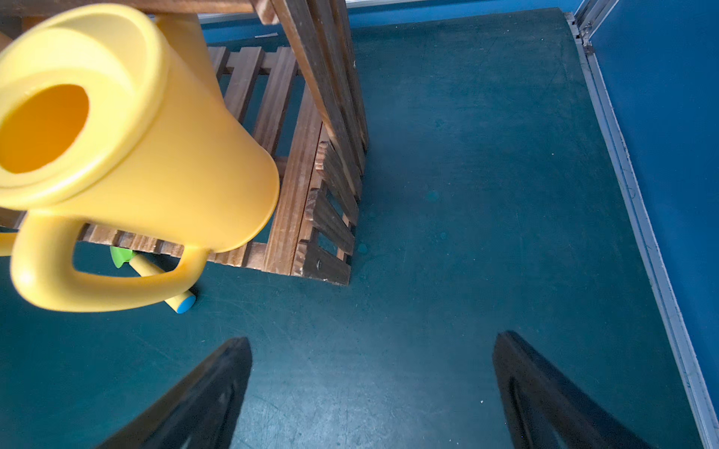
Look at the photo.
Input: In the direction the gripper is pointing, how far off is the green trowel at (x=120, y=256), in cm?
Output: 23.5
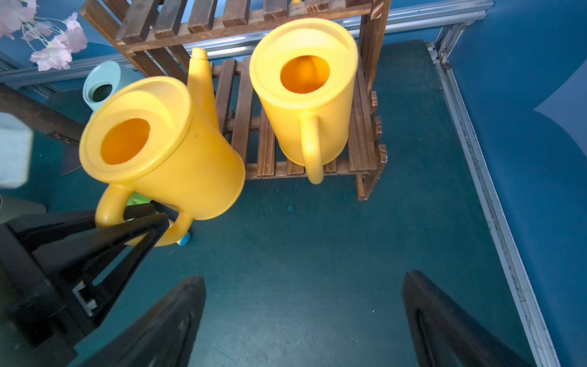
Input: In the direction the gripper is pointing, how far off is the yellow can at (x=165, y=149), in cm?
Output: 8.0
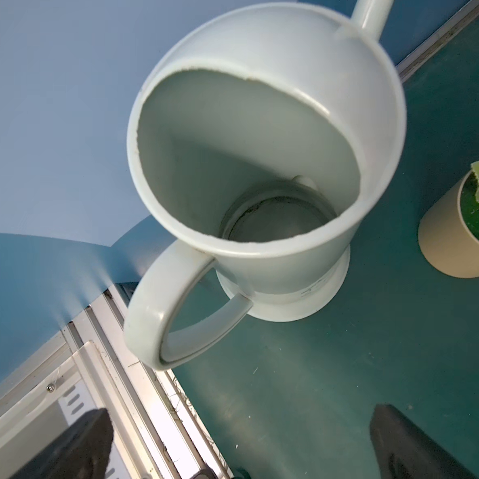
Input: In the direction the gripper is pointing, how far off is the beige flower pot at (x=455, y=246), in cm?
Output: 13.5
